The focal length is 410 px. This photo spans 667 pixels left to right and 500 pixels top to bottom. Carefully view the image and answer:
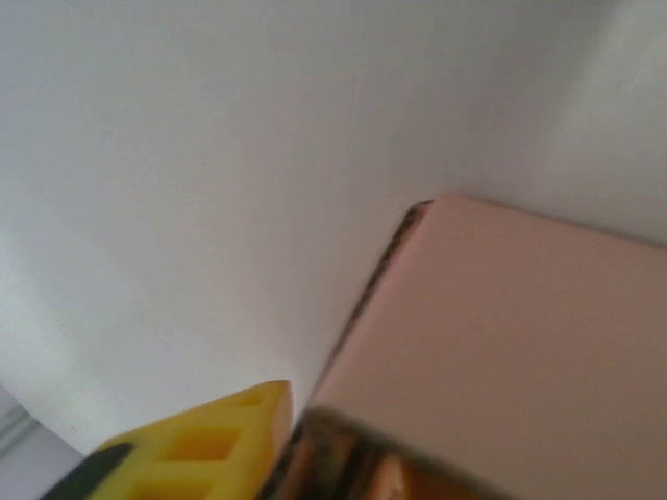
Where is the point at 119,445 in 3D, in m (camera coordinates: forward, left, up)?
(0.064, 0.034, -0.031)

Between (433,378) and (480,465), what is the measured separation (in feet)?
0.040

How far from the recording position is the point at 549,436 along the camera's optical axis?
0.175 feet

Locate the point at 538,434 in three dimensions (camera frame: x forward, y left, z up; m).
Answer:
(0.054, -0.028, -0.025)

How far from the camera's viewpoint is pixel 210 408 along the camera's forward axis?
76 mm

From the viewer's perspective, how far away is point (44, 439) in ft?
1.744

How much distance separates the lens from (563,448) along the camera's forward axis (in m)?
0.053

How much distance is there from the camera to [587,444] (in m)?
0.053

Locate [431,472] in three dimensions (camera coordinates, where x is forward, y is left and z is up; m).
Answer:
(0.054, -0.014, -0.030)

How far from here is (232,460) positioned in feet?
0.198

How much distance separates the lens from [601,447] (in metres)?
0.052

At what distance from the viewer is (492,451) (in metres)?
0.053

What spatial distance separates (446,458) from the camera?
0.054m
